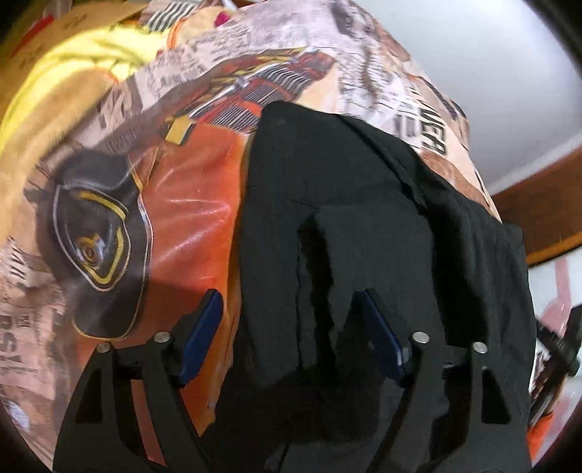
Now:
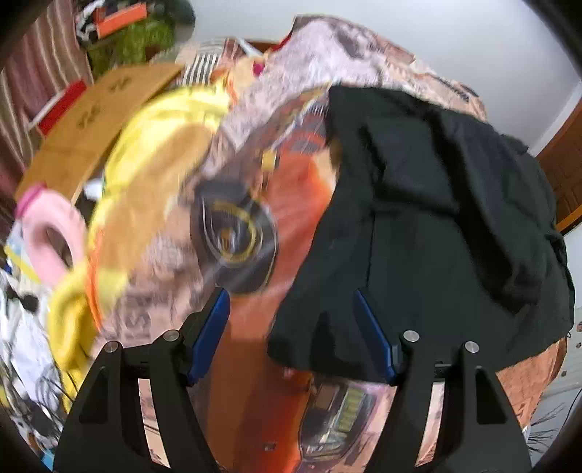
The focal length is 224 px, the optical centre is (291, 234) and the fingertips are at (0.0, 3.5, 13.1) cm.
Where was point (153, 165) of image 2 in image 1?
[22, 127]
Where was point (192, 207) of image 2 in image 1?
[40, 202]
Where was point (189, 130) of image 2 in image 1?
[80, 79]
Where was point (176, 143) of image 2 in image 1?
[56, 97]
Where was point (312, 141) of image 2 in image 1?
[250, 113]
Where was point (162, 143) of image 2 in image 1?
[43, 96]
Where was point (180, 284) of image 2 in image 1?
[38, 304]
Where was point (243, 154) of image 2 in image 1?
[151, 115]
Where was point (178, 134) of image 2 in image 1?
[65, 83]
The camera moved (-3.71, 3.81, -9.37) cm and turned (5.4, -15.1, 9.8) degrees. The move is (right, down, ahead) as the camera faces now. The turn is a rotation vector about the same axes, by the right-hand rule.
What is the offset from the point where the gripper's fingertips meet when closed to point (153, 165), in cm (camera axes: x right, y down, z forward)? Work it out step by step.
Same point in image 1: (22, 127)
Lens distortion: too large to triangulate
Depth ≈ 20.3 cm
Right of the camera ≈ -15.1 cm
Down from the camera ≈ -7.6 cm
From the fingertips = (right, down, depth) − fingertips = (-15.1, -7.6, 20.3) − (0.0, 3.5, 13.1) = (-15.1, -11.1, 7.2) cm
Would the fingertips close on that exact spot? no
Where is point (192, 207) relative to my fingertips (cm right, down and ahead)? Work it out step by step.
Same point in image 1: (40, 202)
Lens distortion: too large to triangulate
Depth ≈ 20.0 cm
Right of the camera ≈ -9.5 cm
Down from the camera ≈ -2.6 cm
From the fingertips = (right, down, depth) − fingertips = (-9.5, -2.6, 20.0) − (0.0, 3.5, 13.1) = (-9.5, -6.1, 6.9) cm
Would the fingertips close on that exact spot? no
